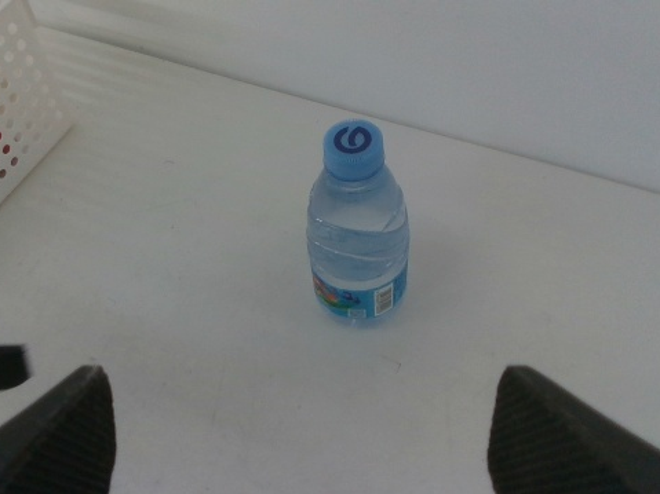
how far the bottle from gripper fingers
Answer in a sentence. The bottle is 0.238 m away.
